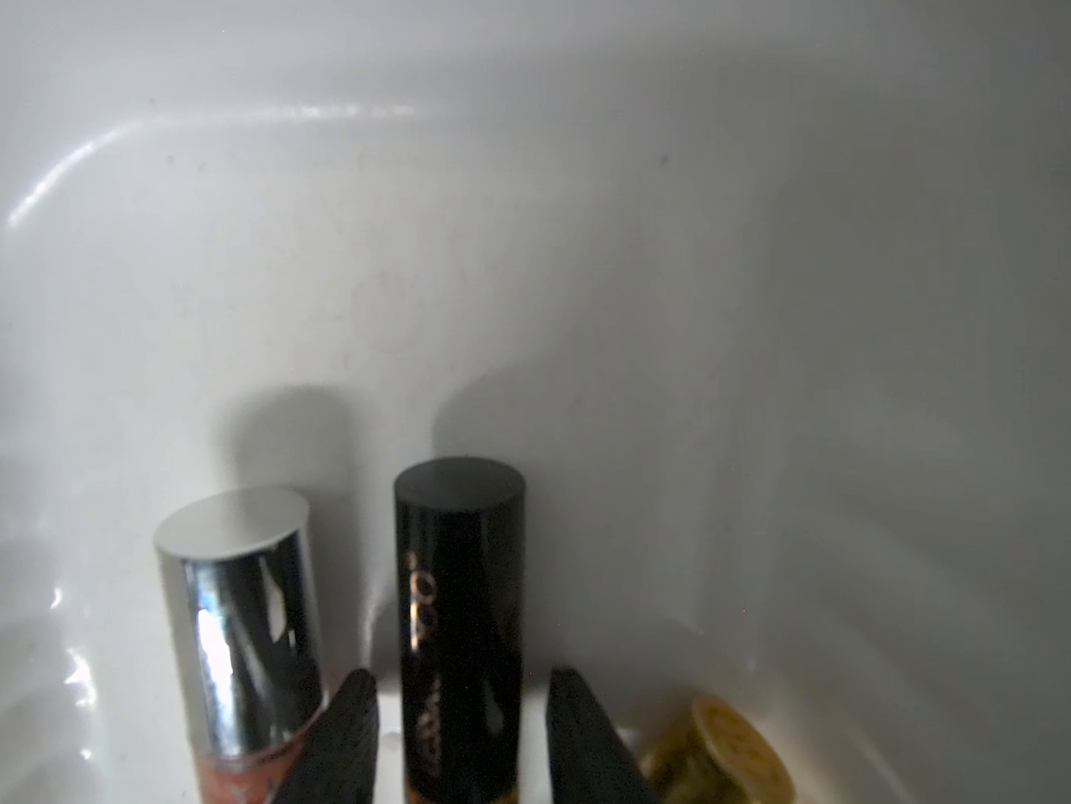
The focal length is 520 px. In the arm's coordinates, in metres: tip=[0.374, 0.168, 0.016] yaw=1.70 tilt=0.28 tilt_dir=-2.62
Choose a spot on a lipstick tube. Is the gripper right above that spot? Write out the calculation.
Lipstick tube: pixel (459, 499)
Where the gripper would land: (473, 701)
Gap right in the image ≈ -0.001 m
Gap up in the image ≈ 0.041 m
Image right, in the arm's axes = (cos(yaw), sin(yaw)) = (cos(1.70), sin(1.70)) = (-0.129, 0.992)
Image up, in the arm's axes = (-sin(yaw), cos(yaw)) = (-0.992, -0.129)
Move = gap right × image right + gap up × image up = -0.001 × (-0.129, 0.992) + 0.041 × (-0.992, -0.129) = (-0.041, -0.006) m
Target = tip + move = (0.374, 0.168) + (-0.041, -0.006) = (0.333, 0.162) m
Length of the move = √((-0.041)² + (-0.006)²) = 0.041 m
Lined up (within 0.02 m)? 0.041 ≥ 0.02, so no
